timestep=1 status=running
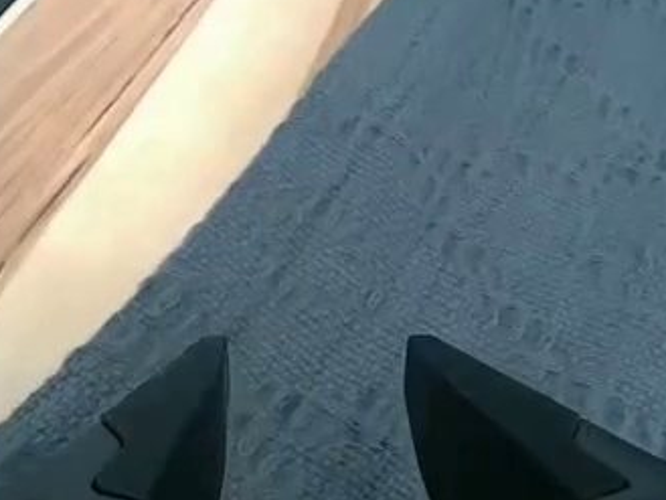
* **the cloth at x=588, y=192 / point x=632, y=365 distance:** 1.8 inches
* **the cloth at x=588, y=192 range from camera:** 6.8 inches
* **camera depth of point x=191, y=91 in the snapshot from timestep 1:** 6.8 inches
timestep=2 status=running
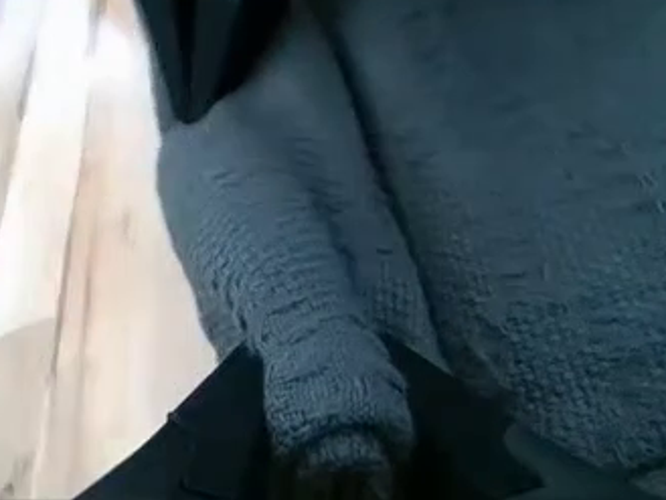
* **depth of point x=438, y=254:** 5.2 inches
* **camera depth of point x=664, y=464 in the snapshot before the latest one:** 2.7 inches
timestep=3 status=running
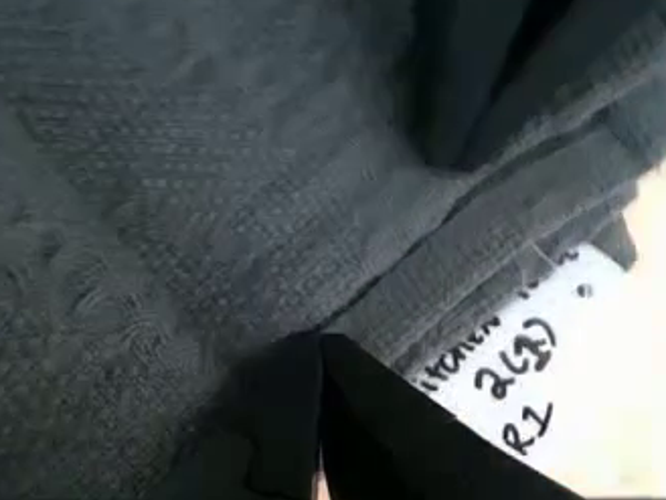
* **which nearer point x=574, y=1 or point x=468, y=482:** Point x=468, y=482
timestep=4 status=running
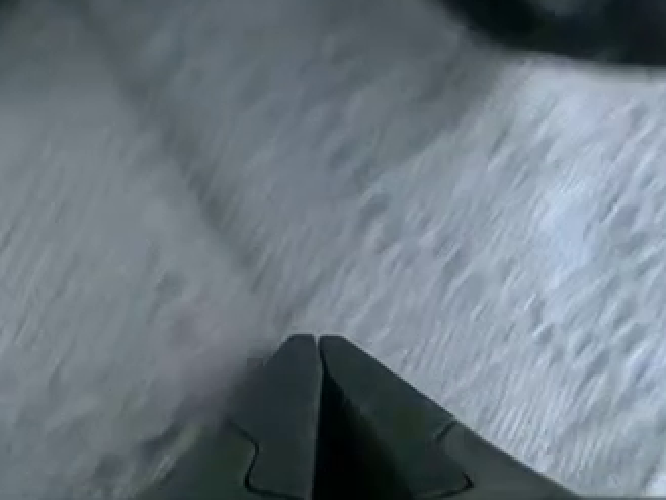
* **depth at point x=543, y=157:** 5.5 inches
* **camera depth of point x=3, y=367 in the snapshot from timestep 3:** 3.8 inches
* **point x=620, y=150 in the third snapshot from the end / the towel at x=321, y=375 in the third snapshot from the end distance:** 3.2 inches
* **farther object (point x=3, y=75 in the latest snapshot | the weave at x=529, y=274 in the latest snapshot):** The weave at x=529, y=274 in the latest snapshot
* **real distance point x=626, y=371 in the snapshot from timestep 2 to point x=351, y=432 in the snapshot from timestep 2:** 2.3 inches
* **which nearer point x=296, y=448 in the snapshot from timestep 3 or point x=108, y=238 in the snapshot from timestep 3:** Point x=296, y=448 in the snapshot from timestep 3
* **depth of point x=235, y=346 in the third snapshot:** 4.4 inches
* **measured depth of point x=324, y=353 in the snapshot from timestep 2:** 3.3 inches
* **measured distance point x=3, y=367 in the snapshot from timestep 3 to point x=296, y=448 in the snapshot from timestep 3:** 2.2 inches
